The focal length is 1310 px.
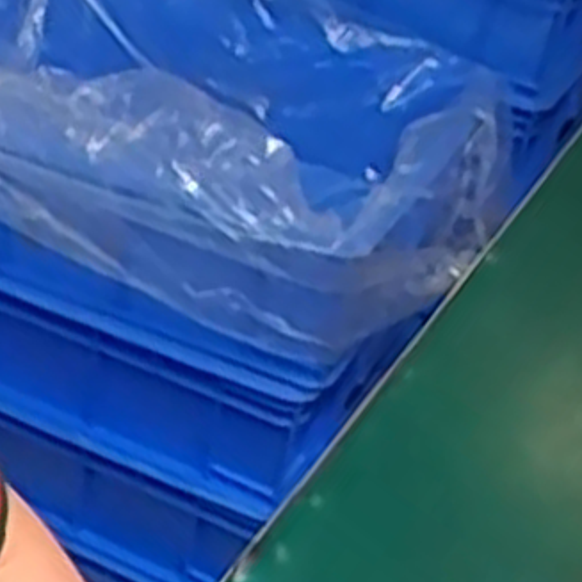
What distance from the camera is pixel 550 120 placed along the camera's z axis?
3.384ft

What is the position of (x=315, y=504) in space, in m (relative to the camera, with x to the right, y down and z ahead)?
(0.008, 0.071, 0.437)

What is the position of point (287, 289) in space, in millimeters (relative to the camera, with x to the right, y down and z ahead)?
(-2, -1, 787)

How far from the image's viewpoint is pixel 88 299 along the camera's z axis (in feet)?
2.787

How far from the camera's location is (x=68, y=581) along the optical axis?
1.092 ft

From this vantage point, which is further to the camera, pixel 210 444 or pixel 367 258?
pixel 210 444

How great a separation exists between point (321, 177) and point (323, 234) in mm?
263

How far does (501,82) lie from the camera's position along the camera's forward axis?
1.001 metres

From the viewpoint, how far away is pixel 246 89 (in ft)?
3.385

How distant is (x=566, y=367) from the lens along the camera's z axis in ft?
2.227

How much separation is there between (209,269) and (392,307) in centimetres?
12.8

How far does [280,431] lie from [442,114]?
10.32 inches

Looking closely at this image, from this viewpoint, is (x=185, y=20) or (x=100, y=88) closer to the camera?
(x=100, y=88)

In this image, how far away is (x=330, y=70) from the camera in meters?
1.008

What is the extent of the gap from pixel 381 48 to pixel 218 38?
0.134 m

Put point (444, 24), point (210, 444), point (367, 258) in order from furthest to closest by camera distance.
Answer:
point (444, 24) > point (210, 444) > point (367, 258)

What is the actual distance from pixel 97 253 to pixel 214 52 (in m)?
0.284

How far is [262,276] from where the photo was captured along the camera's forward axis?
789 millimetres

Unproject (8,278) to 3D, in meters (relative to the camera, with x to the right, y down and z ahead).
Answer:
(-0.187, -0.008, 0.861)

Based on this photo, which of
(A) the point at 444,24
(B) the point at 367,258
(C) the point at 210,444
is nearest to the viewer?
(B) the point at 367,258

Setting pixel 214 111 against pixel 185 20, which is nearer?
pixel 214 111

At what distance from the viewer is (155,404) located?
88.5cm

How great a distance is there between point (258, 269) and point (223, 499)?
0.193 metres
